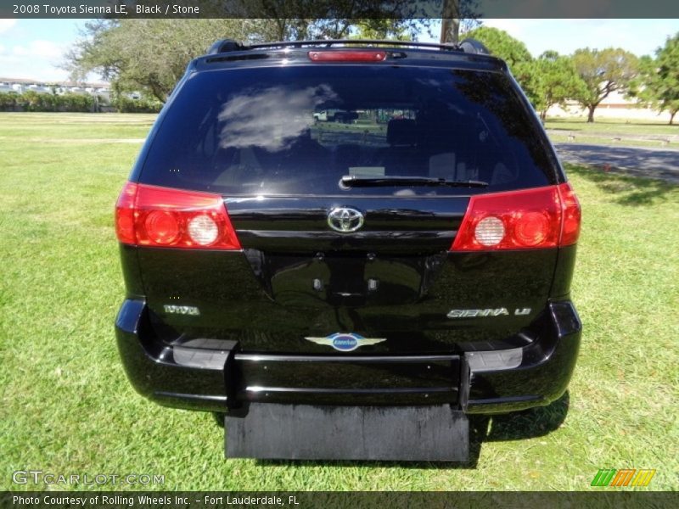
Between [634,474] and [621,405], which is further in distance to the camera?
[621,405]

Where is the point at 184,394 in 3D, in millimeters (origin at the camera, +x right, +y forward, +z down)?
(-621, 1930, 559)

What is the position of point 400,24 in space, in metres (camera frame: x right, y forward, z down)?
(2.16, 17.16, -8.21)

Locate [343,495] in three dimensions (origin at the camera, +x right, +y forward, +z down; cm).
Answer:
(2, 214, 107)

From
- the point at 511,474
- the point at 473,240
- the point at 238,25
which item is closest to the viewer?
the point at 473,240

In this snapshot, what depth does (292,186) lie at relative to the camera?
176 cm

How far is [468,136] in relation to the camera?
75.1 inches

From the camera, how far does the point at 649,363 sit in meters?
3.19

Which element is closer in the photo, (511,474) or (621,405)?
(511,474)

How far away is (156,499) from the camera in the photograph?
213 cm

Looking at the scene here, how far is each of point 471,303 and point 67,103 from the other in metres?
88.6

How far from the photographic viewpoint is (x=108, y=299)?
4203 millimetres

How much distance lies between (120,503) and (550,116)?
251 ft

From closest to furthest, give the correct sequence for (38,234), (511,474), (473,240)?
(473,240) < (511,474) < (38,234)

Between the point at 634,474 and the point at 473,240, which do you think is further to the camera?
the point at 634,474

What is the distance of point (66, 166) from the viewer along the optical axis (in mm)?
13180

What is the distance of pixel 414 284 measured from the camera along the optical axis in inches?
70.8

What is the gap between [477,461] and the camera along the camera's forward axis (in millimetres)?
2342

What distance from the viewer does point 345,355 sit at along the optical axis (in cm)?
190

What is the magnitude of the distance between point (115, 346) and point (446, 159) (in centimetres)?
271

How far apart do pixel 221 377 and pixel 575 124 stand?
53051mm

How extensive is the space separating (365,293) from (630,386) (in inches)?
84.2

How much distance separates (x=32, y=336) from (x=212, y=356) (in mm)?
2390
